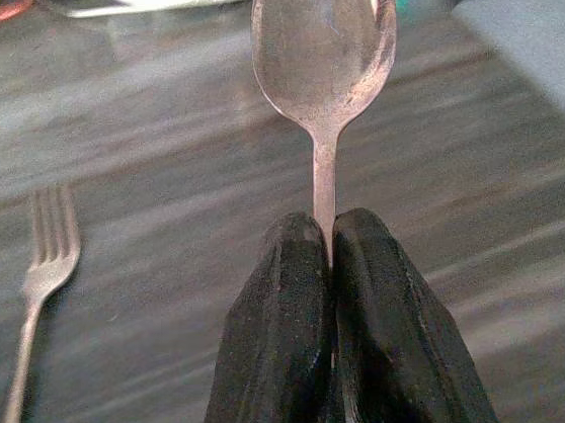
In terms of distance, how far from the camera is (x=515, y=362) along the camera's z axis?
11.7 centimetres

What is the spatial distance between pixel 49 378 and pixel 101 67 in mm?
229

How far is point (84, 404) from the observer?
133 millimetres

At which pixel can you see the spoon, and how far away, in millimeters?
(323, 38), 112 millimeters

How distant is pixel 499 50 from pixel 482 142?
0.260ft

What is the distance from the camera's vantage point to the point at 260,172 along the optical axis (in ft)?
0.62

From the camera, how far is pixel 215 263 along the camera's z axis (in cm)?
16.0

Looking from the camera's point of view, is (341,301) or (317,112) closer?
(341,301)

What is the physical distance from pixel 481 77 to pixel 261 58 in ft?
0.47

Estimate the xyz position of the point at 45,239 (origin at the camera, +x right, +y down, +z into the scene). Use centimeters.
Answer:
(-10.8, 1.3, 18.6)

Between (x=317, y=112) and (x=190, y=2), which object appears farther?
(x=190, y=2)

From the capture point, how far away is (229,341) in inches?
2.63

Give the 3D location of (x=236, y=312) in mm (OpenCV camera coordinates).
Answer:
(-8, 17, 72)

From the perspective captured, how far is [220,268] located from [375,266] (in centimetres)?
9.6

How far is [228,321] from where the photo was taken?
2.84 inches

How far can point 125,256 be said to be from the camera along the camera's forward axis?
6.73 inches

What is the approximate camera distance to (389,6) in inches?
4.48

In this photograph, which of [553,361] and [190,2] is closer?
[553,361]
